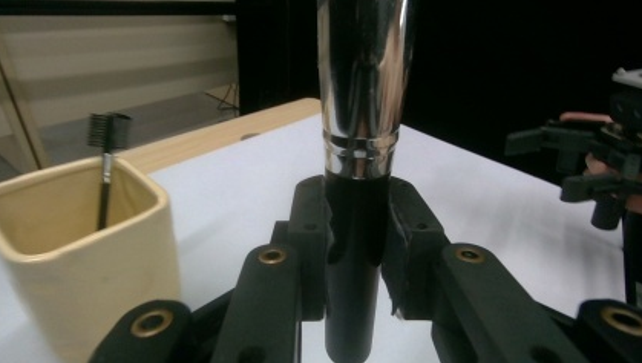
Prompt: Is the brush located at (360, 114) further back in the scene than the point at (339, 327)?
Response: No

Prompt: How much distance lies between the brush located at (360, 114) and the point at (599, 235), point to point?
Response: 52.2 centimetres

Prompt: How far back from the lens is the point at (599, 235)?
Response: 43.6 centimetres

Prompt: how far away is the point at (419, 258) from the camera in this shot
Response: 7.4 centimetres

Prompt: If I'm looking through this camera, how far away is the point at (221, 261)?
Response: 30.9 centimetres

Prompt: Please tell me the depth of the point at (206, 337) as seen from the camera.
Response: 6.4 centimetres

